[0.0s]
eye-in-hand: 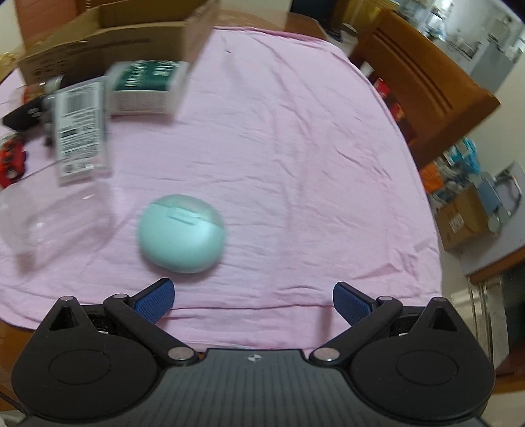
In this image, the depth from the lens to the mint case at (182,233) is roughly 141 mm.
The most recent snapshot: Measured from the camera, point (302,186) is 199 mm away.
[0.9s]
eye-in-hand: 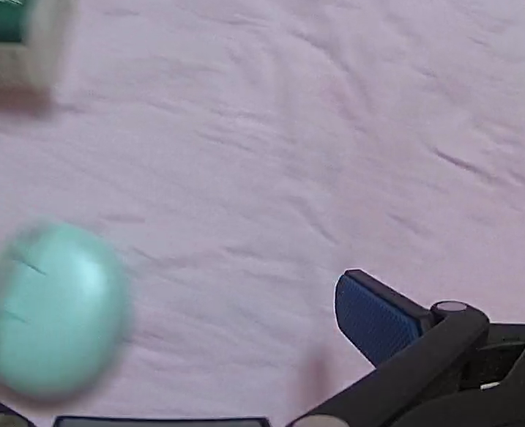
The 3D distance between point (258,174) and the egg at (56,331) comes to 95 mm.
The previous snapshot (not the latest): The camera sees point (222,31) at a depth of 350 mm.
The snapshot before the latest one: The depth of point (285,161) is 209 mm.
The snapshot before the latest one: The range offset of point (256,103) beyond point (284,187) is 48 mm.
